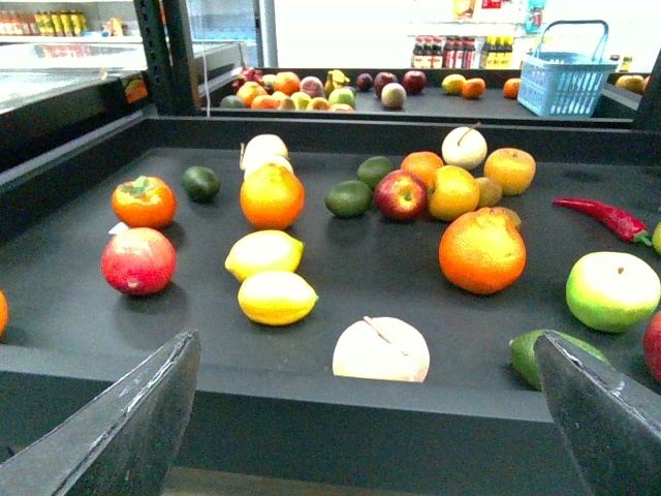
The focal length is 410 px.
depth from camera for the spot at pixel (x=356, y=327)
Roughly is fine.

Approximately 40 cm.

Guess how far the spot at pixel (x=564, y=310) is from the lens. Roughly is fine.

Roughly 46 cm.

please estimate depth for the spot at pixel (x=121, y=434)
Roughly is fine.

It's roughly 7 cm from the lens.

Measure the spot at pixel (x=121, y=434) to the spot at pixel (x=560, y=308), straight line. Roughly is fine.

~50 cm

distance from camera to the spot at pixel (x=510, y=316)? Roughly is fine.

Depth: 46 cm.

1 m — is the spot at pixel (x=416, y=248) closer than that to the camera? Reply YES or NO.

YES

